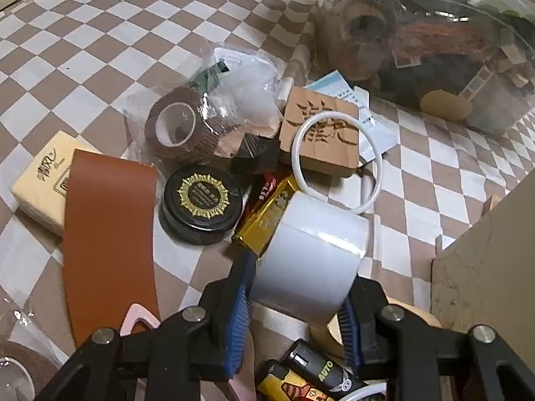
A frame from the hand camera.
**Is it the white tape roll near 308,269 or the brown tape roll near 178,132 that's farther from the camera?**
brown tape roll

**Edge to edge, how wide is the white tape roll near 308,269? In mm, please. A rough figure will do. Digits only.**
29

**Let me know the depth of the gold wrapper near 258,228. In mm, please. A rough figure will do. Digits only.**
178

